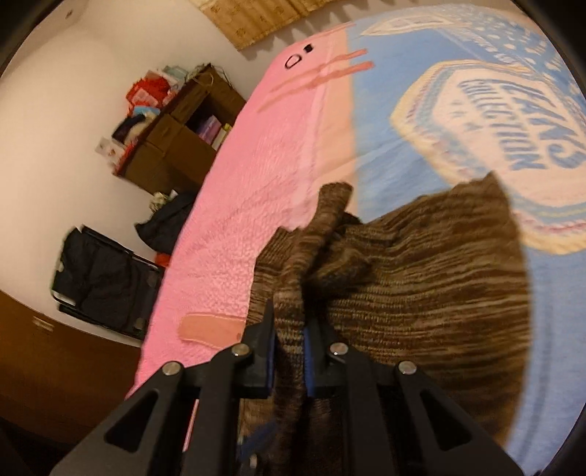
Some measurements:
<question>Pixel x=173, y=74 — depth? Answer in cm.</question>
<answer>Roughly 129.4 cm from the viewpoint.</answer>
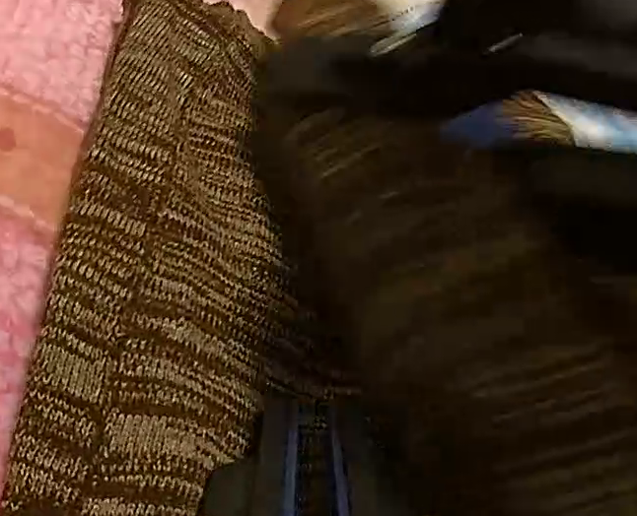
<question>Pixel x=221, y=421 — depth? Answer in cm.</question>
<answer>Roughly 10.4 cm from the viewpoint.</answer>
